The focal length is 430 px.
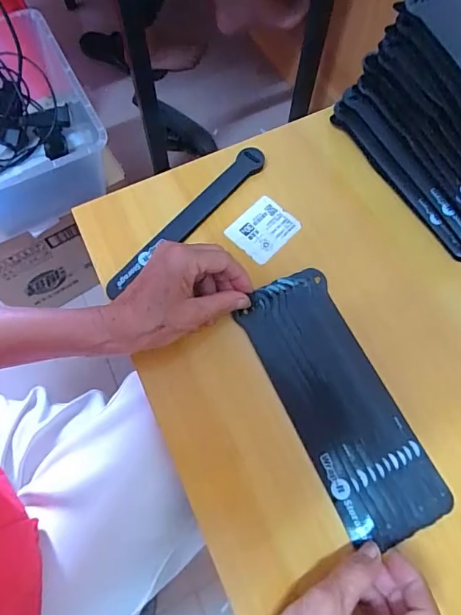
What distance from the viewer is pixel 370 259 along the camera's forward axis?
1.322ft

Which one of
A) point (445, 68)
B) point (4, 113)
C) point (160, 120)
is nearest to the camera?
point (445, 68)

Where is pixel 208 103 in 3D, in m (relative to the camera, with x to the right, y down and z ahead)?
(-0.064, -0.600, 1.191)

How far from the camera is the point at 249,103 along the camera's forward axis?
3.869 ft

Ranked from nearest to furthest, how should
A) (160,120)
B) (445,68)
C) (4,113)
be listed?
(445,68), (4,113), (160,120)

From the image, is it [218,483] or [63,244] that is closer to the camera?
[218,483]

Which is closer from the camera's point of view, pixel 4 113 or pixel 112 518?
pixel 112 518

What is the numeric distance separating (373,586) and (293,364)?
146mm

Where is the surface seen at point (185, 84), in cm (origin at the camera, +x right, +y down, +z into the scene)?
(-13.2, -65.2, 117.2)

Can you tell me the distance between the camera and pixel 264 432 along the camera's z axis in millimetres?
347

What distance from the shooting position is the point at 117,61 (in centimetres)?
112.8

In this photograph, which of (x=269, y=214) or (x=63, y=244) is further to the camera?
(x=63, y=244)

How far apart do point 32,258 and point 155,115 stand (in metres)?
0.56

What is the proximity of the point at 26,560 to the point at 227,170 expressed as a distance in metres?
0.35

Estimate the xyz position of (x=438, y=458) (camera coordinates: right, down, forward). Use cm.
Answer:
(15.5, 10.8, 34.5)

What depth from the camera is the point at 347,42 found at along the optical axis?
0.84 meters

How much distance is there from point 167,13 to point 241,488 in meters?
1.05

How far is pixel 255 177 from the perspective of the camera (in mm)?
422

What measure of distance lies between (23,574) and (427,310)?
1.197 feet

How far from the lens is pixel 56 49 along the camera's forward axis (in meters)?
0.61

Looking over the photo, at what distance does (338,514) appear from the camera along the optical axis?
1.096 ft

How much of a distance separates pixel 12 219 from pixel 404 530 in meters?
0.59

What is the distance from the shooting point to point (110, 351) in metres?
0.33
